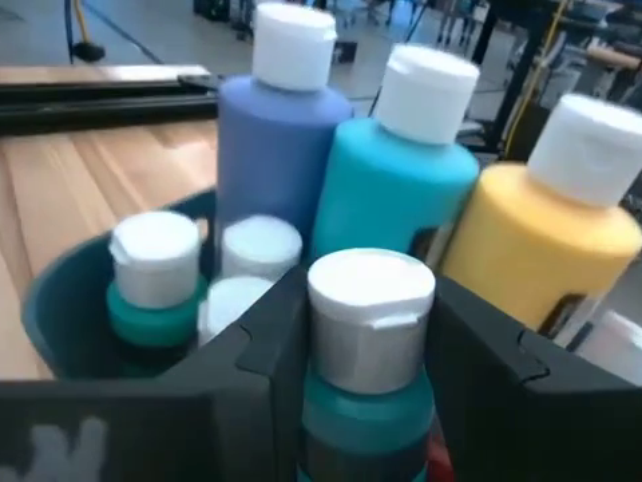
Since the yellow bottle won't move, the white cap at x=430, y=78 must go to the right in the image to meet it.
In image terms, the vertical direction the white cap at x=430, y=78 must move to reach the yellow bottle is down.
